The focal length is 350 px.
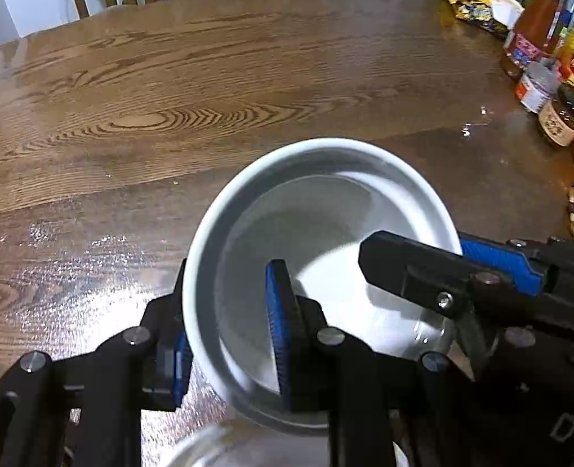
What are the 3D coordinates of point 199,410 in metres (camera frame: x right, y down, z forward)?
(-0.053, 0.118, 0.201)

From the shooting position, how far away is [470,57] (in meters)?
0.41

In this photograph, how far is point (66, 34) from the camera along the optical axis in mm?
355

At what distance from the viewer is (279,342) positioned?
0.283 ft

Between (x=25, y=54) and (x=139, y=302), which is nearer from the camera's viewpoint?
(x=139, y=302)

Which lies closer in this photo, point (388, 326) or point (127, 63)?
point (388, 326)

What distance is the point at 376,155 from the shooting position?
0.325 feet

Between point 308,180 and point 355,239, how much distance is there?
1.27 inches

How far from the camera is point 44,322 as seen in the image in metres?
0.21

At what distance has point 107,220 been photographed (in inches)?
9.82

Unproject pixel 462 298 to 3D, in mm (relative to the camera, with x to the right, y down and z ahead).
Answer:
(45, 18, 80)

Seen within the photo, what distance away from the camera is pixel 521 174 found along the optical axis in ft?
1.05

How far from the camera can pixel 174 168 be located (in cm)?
27.7

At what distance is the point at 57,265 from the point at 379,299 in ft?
0.77

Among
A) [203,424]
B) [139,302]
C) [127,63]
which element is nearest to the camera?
[203,424]

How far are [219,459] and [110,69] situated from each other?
39.2 centimetres

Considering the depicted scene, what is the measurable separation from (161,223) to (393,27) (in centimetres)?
41.5

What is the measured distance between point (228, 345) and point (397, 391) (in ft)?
0.16

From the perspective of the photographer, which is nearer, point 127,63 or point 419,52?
point 127,63

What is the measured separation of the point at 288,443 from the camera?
16.4cm

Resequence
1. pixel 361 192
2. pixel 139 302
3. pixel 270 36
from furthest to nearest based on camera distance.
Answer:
pixel 270 36 → pixel 139 302 → pixel 361 192

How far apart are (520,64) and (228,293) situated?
0.51m

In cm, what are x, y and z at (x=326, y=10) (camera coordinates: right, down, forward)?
(6.7, -31.1, 41.6)
